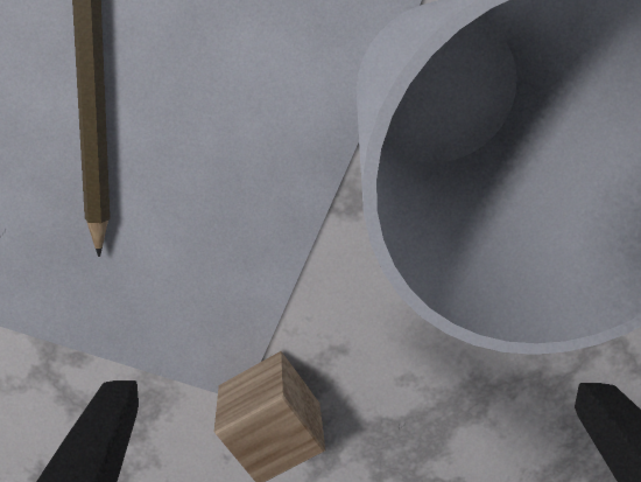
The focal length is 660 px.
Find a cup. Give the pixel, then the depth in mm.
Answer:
[537, 156], 222 mm

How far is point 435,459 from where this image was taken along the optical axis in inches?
12.41

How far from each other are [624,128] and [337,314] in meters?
0.14

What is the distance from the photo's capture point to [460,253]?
0.632 feet

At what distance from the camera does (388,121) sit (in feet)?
0.45

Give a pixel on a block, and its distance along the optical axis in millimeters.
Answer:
(269, 419), 258 millimeters

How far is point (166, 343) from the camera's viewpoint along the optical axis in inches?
10.93

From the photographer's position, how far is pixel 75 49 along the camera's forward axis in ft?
0.73

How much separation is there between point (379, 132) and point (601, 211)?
0.08 m

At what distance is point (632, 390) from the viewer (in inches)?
12.12

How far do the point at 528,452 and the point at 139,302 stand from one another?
0.19 metres

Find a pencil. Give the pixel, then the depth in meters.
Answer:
[90,64], 0.221 meters

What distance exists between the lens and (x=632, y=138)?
0.18 meters

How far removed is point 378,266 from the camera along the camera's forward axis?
0.27 m

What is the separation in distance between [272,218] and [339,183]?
0.098 ft

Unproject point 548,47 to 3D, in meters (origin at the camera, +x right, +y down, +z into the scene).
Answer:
(0.071, -0.061, 0.209)

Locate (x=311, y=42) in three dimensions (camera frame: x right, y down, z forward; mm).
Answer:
(-3, -71, 234)
